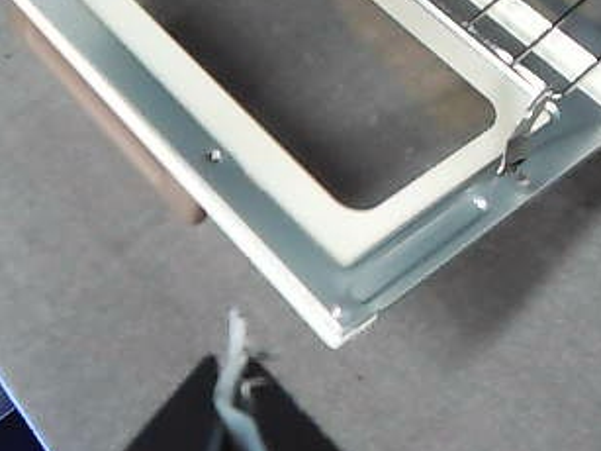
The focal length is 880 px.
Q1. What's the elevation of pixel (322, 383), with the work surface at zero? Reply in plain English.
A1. Relative to the work surface, the height of pixel (322, 383) is 0.0 in.

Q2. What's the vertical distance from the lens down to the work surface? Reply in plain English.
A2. The camera is 15.3 in above the work surface.

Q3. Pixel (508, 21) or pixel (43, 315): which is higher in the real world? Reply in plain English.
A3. The one that's higher is pixel (508, 21).

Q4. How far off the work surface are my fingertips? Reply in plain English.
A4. The tool tip's height over the work surface is 10.0 in.

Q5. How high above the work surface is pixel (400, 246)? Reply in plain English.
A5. Pixel (400, 246) is 3.5 in above the work surface.

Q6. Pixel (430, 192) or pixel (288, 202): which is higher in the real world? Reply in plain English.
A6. Of pixel (430, 192) and pixel (288, 202), pixel (288, 202) is higher.

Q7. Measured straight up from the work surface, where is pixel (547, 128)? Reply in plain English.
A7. Relative to the work surface, the height of pixel (547, 128) is 1.7 in.

